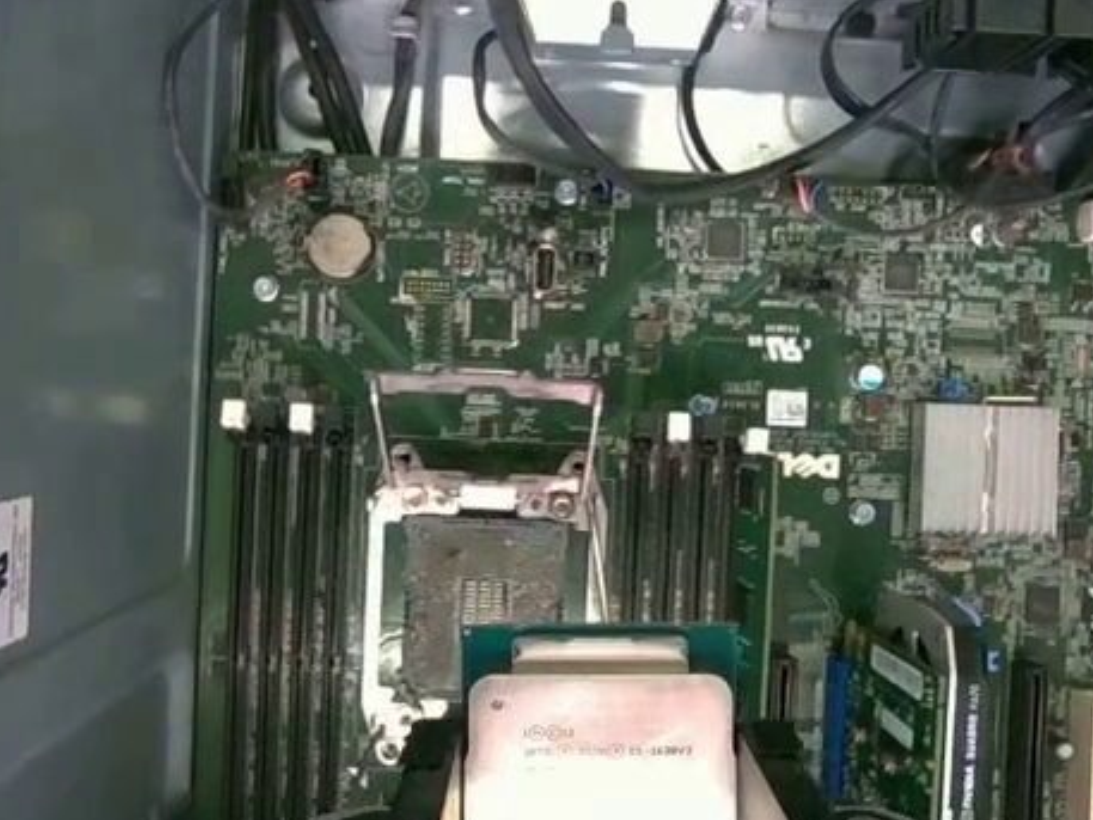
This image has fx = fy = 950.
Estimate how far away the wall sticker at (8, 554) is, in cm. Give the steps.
True size: about 3.0 cm
Endpoints: (5, 649), (11, 501)
Apparent size = sqrt((11 - 5)^2 + (649 - 501)^2) = 148 px
Depth = focal length * true size / apparent size = 950 * 3.0 / 148 = 19.3 cm
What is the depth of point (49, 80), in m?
0.193
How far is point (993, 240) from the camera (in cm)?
30.8
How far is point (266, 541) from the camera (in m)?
0.299
